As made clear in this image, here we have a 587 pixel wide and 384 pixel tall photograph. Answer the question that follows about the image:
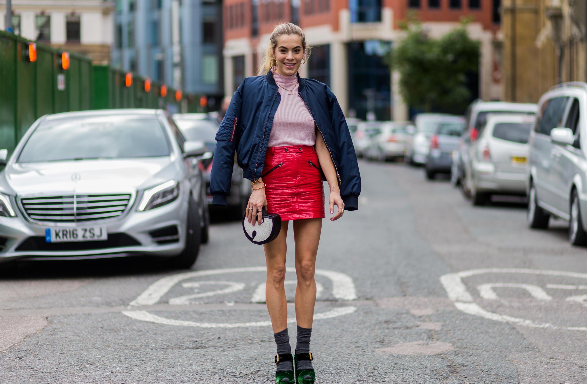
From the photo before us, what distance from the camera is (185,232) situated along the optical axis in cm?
893

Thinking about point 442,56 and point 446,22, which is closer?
point 442,56

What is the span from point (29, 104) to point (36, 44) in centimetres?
93

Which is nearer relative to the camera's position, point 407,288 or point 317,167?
point 317,167

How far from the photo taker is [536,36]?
134 ft

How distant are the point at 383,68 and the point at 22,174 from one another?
58.7m

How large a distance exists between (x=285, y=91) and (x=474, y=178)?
40.8 feet

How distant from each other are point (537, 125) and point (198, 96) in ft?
103

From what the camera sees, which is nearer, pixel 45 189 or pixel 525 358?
pixel 525 358

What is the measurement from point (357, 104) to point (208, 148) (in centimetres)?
5369

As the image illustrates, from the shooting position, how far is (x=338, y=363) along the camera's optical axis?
541 centimetres

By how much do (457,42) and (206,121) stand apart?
4310 centimetres

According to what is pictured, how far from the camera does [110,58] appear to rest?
22863 millimetres

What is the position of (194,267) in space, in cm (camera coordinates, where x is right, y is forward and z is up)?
(-97, 939, -73)

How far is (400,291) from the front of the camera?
26.1ft

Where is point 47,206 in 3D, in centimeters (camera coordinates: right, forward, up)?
(-217, 850, -13)

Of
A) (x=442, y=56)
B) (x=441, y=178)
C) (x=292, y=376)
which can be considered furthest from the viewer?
(x=442, y=56)

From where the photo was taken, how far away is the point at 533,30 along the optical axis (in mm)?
40963

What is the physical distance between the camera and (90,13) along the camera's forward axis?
2065 centimetres

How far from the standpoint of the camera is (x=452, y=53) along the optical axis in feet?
184

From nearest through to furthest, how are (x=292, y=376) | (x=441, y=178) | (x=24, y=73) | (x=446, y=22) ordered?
1. (x=292, y=376)
2. (x=24, y=73)
3. (x=441, y=178)
4. (x=446, y=22)

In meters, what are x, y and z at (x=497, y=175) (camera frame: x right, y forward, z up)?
(3.52, 16.48, 0.28)

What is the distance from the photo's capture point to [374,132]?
4250 centimetres
